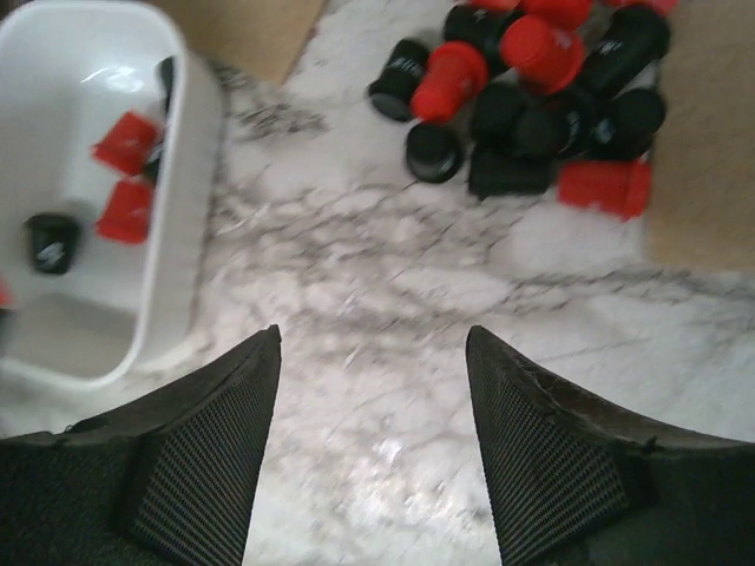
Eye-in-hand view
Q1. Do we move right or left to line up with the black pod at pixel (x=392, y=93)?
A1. right

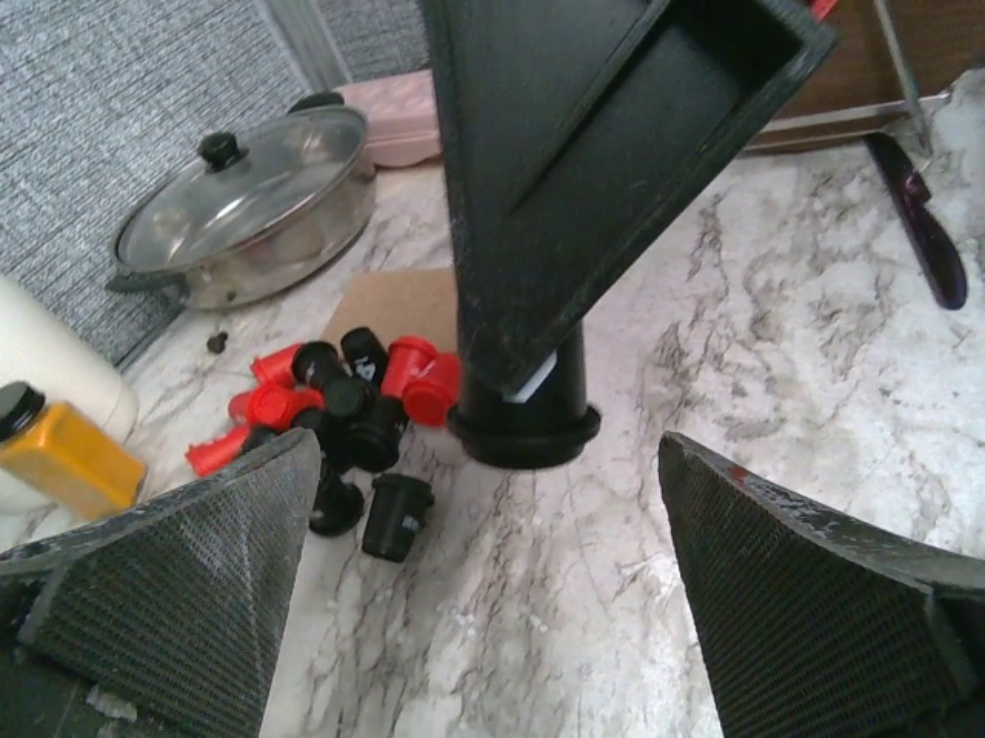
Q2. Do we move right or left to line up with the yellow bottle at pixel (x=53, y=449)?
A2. left

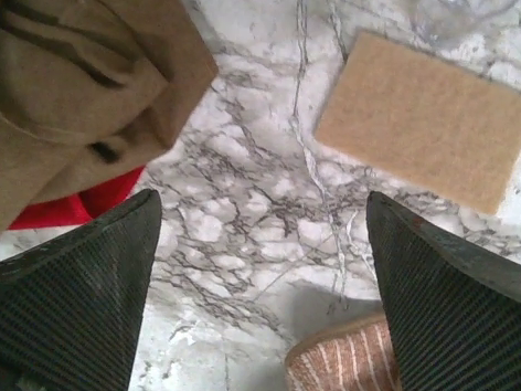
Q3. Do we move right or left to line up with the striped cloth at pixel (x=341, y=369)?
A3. right

